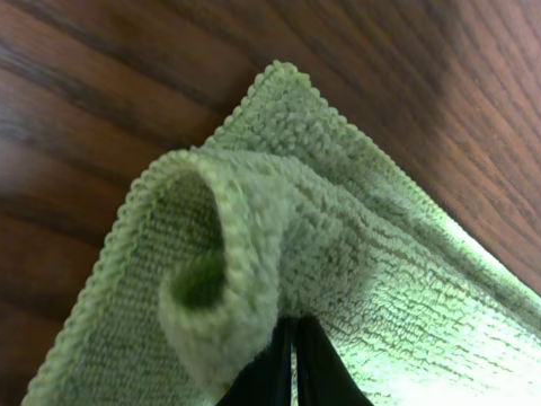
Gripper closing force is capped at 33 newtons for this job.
- I want the one farther from the camera, the cloth at 375,281 or the point at 232,98.
- The cloth at 375,281
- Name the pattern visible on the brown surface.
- Wood grain
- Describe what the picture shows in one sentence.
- A close-up view shows a light green textured cloth with a curled edge on dark brown wood, with a dark gripper tip at the bottom edge.
- I'd like the distance from the camera to the point at 539,319. No need to be exact.
- Approximately 0.18m
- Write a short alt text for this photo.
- A green cloth lies folded on a dark brown wooden surface.
- From this vantage point, how far off is the point at 135,37? No need to be exact.
- Approximately 0.06m
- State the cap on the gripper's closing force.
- 33 newtons
- need distance the point at 526,169 to the point at 135,37
No need to be exact.
- Approximately 0.14m
